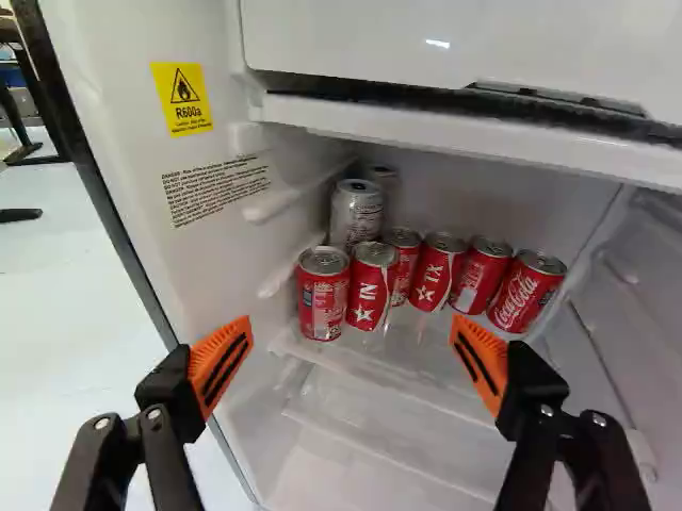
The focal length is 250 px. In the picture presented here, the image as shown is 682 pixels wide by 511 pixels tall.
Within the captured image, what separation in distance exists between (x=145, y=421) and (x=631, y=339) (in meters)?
0.440

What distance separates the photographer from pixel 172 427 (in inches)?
3.85

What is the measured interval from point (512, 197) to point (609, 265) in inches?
6.17

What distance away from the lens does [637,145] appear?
0.116 m

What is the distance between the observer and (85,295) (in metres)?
0.836

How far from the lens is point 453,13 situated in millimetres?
109

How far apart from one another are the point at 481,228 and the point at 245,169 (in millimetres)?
376

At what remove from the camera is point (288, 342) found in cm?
29.7

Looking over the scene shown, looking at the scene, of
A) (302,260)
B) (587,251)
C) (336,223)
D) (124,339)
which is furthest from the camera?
(124,339)

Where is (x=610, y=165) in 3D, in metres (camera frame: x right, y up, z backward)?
(0.131, 0.052, -0.125)

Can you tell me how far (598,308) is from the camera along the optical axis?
342mm

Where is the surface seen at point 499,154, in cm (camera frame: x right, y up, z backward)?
(8.1, 6.2, -13.9)

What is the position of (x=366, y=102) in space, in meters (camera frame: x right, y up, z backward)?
(0.009, 0.100, -0.153)

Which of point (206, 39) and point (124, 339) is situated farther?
point (124, 339)

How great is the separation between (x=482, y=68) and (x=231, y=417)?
344 millimetres

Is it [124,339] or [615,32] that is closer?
[615,32]

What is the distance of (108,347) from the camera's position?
689mm

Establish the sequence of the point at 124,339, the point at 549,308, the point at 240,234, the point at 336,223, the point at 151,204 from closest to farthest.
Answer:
the point at 151,204 < the point at 240,234 < the point at 336,223 < the point at 549,308 < the point at 124,339

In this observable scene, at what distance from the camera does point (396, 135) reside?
15.1cm

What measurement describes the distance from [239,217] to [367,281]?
0.467 ft

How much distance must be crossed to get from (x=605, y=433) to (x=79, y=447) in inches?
7.77

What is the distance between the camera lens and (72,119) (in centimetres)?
10.5
